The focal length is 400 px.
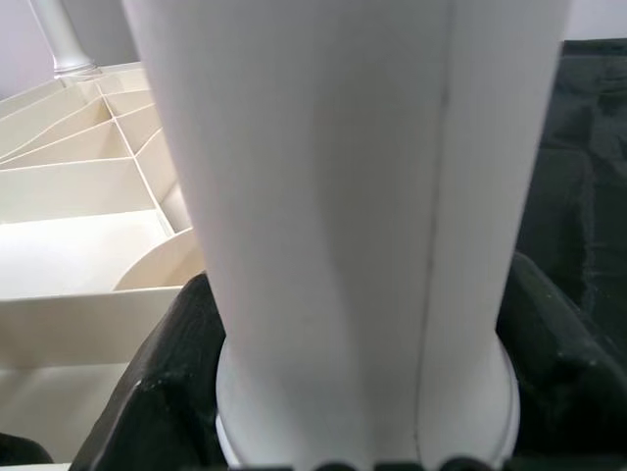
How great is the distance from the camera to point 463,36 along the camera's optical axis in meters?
0.04

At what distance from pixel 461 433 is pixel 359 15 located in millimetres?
57

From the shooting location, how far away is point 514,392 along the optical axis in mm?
61

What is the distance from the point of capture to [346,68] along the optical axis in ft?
0.13

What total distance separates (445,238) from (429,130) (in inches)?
0.62

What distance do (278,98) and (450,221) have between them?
0.089 feet

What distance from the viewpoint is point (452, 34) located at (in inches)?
1.60

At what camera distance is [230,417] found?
0.197ft

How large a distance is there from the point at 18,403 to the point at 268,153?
0.652 feet

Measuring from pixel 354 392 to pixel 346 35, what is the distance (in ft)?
0.15

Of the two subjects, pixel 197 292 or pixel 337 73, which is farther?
pixel 197 292

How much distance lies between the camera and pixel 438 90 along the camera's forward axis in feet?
0.14

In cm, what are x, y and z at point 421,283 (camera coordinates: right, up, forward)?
(1.5, -0.7, 5.5)

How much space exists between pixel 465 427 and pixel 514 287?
24mm

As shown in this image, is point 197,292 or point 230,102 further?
point 197,292

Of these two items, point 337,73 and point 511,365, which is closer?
point 337,73

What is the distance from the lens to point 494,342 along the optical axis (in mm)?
62

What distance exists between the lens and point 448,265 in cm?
5.6

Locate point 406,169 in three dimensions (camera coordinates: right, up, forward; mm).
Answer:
(11, 7, 47)

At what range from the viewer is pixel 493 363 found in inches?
2.39

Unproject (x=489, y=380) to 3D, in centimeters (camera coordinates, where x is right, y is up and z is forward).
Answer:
(2.7, -2.3, 6.0)
